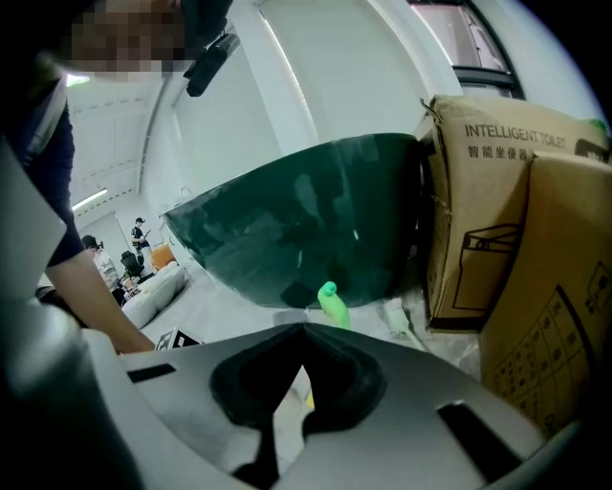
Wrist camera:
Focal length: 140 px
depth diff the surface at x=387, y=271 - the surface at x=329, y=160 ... 0.167 m.
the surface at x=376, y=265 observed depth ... 0.390 m.
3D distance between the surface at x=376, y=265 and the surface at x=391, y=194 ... 0.201 m.
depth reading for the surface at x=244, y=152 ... 1.118 m.
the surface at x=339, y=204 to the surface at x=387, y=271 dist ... 0.272 m.
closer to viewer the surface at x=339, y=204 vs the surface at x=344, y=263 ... The surface at x=339, y=204.
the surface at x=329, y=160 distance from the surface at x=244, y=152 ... 1.267 m.
